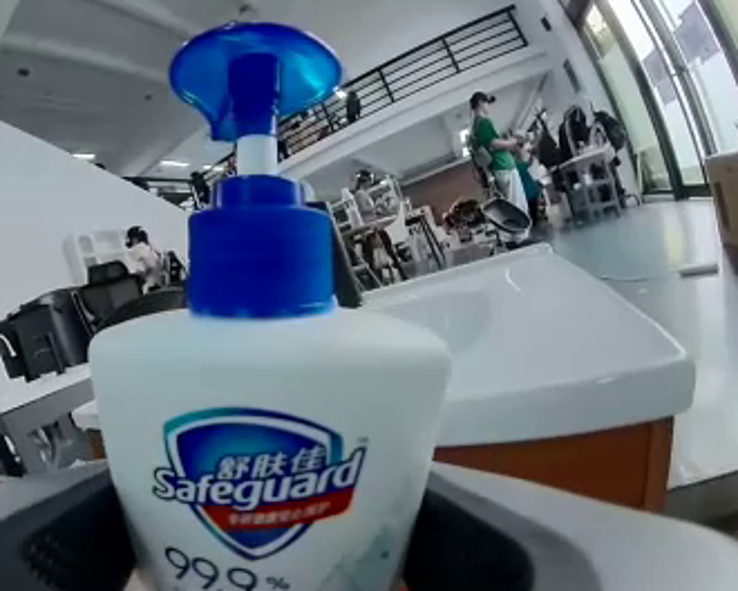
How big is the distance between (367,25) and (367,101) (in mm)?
1385

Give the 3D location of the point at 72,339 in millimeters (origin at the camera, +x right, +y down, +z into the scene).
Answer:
(-2168, 337, 1881)

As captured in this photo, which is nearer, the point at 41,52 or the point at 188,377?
the point at 188,377

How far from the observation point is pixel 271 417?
59 millimetres

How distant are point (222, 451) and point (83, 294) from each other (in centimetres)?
282.9

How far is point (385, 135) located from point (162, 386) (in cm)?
629.1

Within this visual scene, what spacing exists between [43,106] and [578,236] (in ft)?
28.12

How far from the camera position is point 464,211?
304.9cm

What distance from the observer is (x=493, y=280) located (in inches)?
16.52

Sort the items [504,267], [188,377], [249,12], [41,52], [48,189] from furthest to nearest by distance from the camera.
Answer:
[249,12] → [41,52] → [48,189] → [504,267] → [188,377]

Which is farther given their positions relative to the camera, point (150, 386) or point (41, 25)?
point (41, 25)

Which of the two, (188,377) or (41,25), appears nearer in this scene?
(188,377)

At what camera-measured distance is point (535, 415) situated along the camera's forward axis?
155 mm

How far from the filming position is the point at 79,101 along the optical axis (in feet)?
14.81

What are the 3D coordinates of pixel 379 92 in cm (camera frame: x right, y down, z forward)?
(33.2, -367.3, 578.2)

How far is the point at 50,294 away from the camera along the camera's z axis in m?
1.78

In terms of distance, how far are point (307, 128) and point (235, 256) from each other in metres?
7.19

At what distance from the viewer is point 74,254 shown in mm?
2847

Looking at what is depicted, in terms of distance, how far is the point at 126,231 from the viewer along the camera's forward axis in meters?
3.62

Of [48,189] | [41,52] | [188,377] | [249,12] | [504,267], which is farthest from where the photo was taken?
[249,12]

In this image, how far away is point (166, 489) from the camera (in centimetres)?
5.8

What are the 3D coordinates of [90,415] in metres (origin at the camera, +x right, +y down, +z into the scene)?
(-0.331, 0.152, 0.309)

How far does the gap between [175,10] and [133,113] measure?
2649 millimetres
